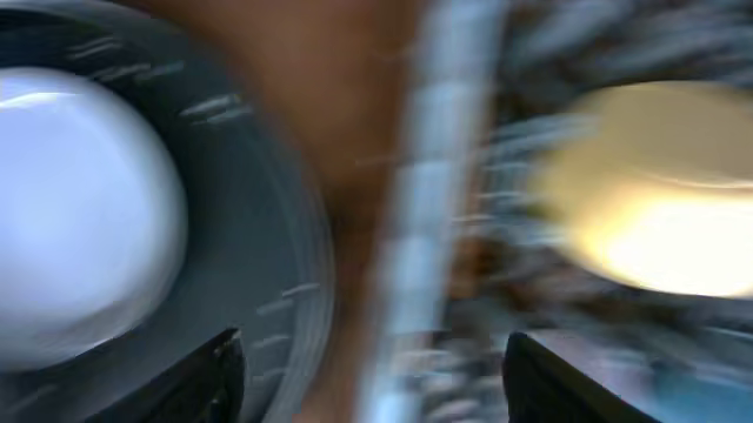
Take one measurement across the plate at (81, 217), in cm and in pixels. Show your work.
Actual span ≈ 18.6 cm
Edges: (93, 84), (93, 347)
Span in the image = 347 − 84 = 263 px
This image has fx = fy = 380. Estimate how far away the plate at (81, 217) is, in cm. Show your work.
Depth = focal length × actual span / span in the image = 380 × 18.6 / 263 = 26.9 cm
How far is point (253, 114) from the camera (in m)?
0.27
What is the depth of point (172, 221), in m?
0.27
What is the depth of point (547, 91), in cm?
24.2
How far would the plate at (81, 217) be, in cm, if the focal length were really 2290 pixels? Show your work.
Depth = focal length × actual span / span in the image = 2290 × 18.6 / 263 = 162.0 cm
